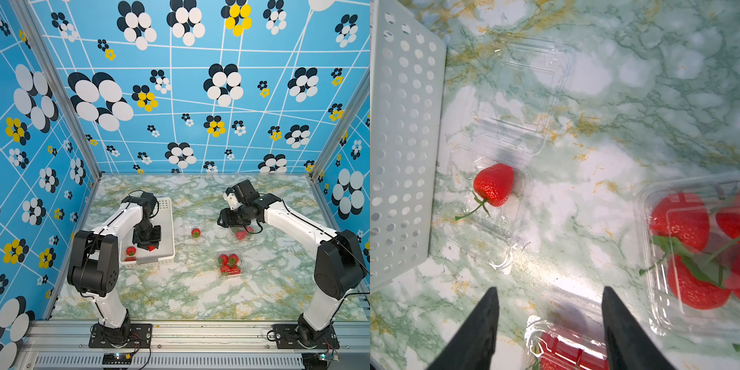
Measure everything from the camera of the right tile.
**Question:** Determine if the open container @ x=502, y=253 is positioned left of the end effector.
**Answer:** yes

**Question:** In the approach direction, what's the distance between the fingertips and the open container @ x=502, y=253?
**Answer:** 118 mm

